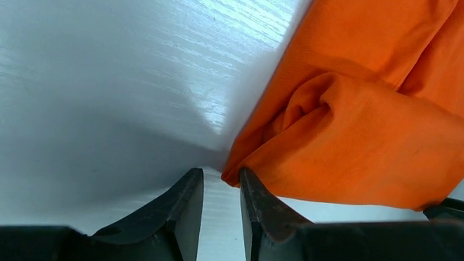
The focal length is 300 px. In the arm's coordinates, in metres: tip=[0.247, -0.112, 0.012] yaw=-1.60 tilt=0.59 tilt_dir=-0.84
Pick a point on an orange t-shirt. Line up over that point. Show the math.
Orange t-shirt: at (362, 119)
Spot straight below the gripper: (216, 167)
Gap right in the image ~ 0.077 m
Gap up in the image ~ 0.019 m
Image right, in the arm's axes = (cos(yaw), sin(yaw)) = (cos(-1.60), sin(-1.60)) = (-0.029, -1.000)
Image up, in the arm's axes = (-sin(yaw), cos(yaw)) = (1.000, -0.029)
Move = gap right * image right + gap up * image up = 0.077 * (-0.029, -1.000) + 0.019 * (1.000, -0.029) = (0.017, -0.078) m
New position = tip + move = (0.247, -0.112) + (0.017, -0.078) = (0.264, -0.190) m
Distance to move = sqrt(0.017**2 + (-0.078)**2) = 0.080 m
Lined up to begin with (within 0.02 m)? 0.080 >= 0.02, so no
